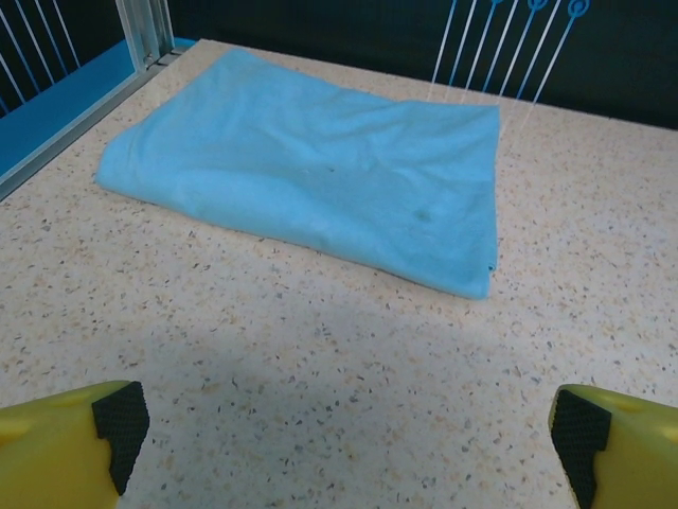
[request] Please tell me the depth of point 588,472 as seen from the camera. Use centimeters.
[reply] 8.0
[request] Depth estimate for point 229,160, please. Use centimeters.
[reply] 26.3
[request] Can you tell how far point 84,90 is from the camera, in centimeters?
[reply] 39.9
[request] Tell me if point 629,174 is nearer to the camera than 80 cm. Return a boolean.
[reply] true
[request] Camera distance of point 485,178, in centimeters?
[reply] 29.2
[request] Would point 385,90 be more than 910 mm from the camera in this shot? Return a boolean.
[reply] false
